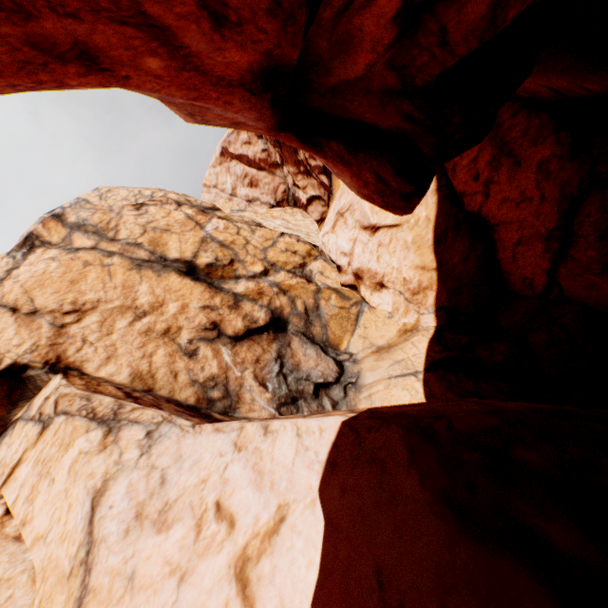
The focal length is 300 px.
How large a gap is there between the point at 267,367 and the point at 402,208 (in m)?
9.86

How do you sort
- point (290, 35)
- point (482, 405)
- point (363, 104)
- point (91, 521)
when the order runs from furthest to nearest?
point (91, 521), point (482, 405), point (363, 104), point (290, 35)

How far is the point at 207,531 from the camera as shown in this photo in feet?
16.9

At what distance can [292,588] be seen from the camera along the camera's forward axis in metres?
3.75

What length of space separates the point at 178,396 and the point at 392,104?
470 inches

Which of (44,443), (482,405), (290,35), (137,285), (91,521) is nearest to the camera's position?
(290,35)

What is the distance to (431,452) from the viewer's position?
3963mm

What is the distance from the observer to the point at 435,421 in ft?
14.0

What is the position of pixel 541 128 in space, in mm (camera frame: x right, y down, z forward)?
(7316, -5410, 9383)

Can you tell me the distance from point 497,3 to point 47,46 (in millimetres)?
3052

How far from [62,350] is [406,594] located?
44.7ft

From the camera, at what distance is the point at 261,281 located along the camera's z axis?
16141 millimetres

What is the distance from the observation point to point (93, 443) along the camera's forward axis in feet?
26.3

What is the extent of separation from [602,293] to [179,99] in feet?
40.6

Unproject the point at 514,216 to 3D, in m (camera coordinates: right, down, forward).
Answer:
(7.65, -3.19, 11.05)

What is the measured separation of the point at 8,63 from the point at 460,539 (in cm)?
522

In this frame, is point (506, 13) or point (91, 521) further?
point (91, 521)

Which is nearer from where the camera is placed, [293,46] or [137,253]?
[293,46]

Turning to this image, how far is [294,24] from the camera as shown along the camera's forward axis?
2.19 metres

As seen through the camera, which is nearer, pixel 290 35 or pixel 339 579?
pixel 290 35

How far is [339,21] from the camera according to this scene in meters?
2.59

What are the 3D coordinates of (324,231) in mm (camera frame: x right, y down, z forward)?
(1192, -4240, 17734)

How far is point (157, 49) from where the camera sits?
1.98 metres
